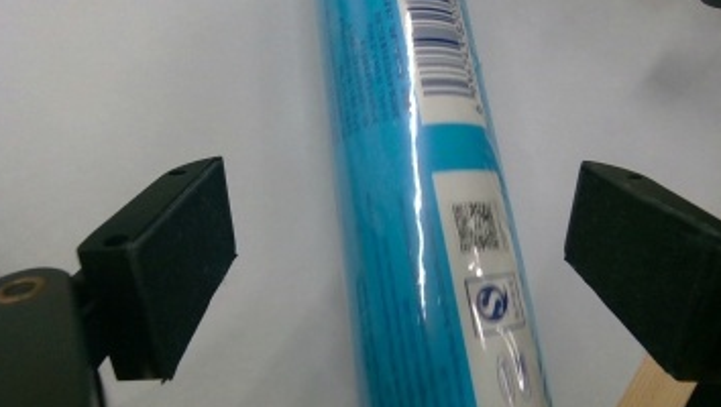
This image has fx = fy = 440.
Give the depth of the point at [552, 163] relative to the camera. Answer in centimetres. Leave out the unit.
Answer: 18.7
How much further from the lens than the tube at [418, 206] is the point at [64, 241]? Answer in centimetres. Leave out the unit.
Answer: 5.5
Report the depth value at the point at [275, 346]. Answer in centimetres. Leave out the unit.
Answer: 17.4
Is the point at [575, 27] less than 10 cm out from the lens?
Answer: No
What's the camera depth reading for the point at [172, 338]? Answer in centimetres. Leave out the unit.
Answer: 7.8
What's the distance from my viewpoint to the point at [573, 57]? Answer in centimetres. Leave out the unit.
Answer: 20.4
Check whether the distance from the camera to the point at [21, 80] exceeds 30 cm.
Answer: No
Report the point-to-point distance between the tube at [418, 206] and the point at [573, 57]. Answer in centimetres. Leave out the unit.
Answer: 13.3
